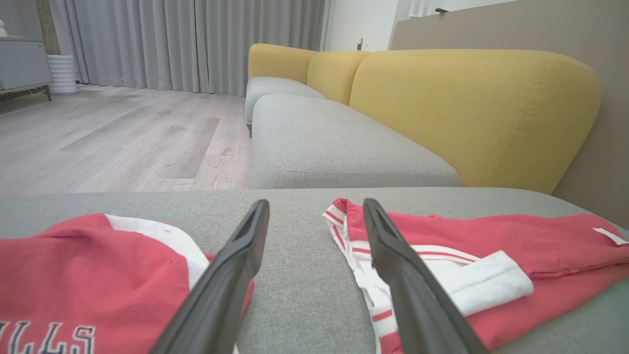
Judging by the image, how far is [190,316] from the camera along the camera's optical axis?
0.055m

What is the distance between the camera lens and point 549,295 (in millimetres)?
202

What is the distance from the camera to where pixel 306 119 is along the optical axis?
835 millimetres

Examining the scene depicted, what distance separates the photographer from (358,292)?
19.9 cm

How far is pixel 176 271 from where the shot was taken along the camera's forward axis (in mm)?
144

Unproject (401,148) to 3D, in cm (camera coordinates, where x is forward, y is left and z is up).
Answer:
(69.4, -25.1, 11.5)

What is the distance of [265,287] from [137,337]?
9.1cm

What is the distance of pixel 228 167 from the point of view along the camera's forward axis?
1.248 metres

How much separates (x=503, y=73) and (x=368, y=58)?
35.88 inches

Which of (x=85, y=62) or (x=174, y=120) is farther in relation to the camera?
(x=85, y=62)

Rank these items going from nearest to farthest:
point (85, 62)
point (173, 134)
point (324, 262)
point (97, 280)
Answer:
point (97, 280), point (324, 262), point (173, 134), point (85, 62)

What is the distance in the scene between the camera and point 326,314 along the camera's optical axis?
179 mm

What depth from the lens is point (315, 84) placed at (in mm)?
2218

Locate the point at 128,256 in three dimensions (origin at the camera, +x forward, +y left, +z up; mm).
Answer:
(142, 113, -42)

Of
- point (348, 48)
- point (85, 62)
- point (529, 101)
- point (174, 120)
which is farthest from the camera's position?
point (85, 62)

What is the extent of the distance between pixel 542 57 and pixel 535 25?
1.317 ft

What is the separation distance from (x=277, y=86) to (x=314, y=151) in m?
1.374

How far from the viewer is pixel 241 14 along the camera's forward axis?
9.351ft

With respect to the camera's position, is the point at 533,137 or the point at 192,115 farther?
the point at 192,115

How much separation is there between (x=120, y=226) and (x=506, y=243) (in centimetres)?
36.6

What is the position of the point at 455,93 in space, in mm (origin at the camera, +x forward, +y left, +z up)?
(752, -448, 301)

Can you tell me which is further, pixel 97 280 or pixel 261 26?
pixel 261 26

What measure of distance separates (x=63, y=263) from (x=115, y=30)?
3.756 meters
